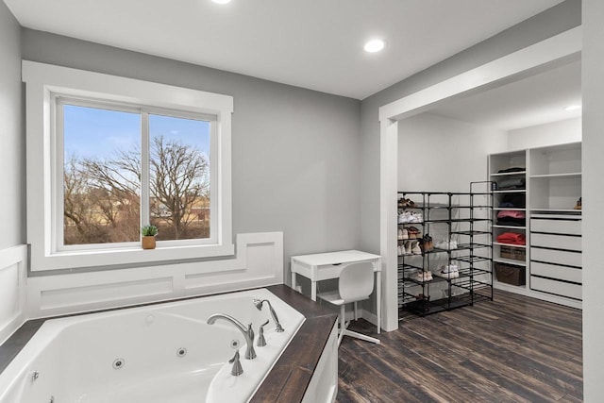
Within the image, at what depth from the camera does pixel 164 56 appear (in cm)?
241

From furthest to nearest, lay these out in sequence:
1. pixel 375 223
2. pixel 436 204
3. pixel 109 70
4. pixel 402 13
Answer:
1. pixel 436 204
2. pixel 375 223
3. pixel 109 70
4. pixel 402 13

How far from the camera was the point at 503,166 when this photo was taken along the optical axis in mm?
4723

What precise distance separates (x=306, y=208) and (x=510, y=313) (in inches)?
103

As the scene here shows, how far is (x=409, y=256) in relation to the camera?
12.1 ft

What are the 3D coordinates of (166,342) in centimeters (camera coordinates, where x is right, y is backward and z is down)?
(-92, -213, 95)

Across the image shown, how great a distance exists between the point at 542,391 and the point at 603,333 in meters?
1.06

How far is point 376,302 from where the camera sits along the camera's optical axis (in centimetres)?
322

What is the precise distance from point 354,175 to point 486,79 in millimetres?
1539

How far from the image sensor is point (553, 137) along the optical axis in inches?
172

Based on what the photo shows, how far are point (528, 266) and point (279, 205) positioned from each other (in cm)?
347

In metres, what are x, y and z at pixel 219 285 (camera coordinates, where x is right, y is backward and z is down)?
(-0.69, -2.64, 0.70)

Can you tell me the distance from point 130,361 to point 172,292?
0.55 metres

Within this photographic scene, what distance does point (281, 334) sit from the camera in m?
1.82

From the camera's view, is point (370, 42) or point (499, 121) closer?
point (370, 42)

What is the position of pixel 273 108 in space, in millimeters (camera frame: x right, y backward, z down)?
(-266, -2914, -864)

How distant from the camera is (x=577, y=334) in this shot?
9.74 ft

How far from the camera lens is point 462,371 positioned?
232 cm

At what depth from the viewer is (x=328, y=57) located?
7.95 ft

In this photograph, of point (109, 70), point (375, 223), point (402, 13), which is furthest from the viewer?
point (375, 223)

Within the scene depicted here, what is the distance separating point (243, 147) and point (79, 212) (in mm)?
1339

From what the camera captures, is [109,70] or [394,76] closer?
[109,70]
